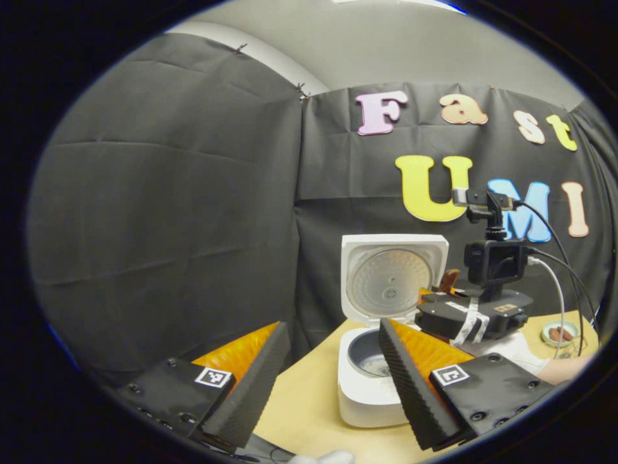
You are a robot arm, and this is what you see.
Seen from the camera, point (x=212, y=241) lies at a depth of 71.0 cm.
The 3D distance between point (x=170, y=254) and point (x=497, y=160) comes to 140.3 cm.
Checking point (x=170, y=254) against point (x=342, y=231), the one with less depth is point (x=170, y=254).
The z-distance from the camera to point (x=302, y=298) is 113.8 cm.
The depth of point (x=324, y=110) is 104.7 cm.
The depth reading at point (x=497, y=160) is 58.6 cm.
